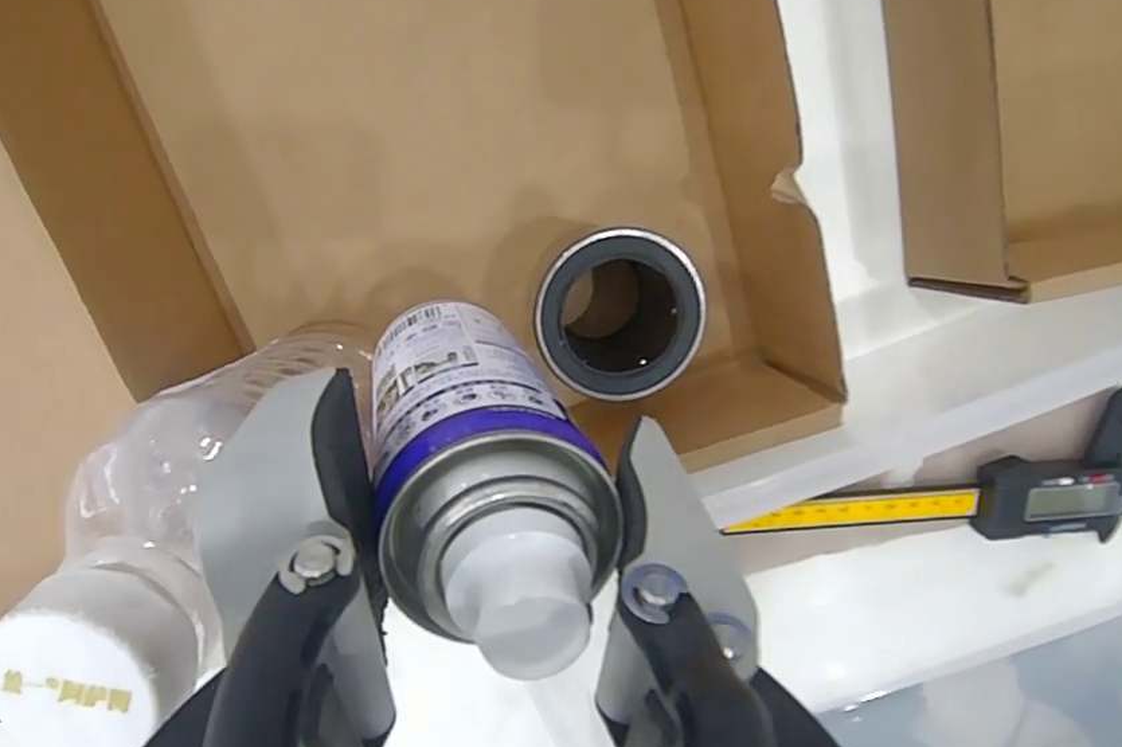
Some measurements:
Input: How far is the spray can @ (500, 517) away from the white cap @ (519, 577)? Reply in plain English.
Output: roughly 0.011 m
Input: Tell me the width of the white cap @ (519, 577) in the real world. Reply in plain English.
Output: Looks like 0.023 m.
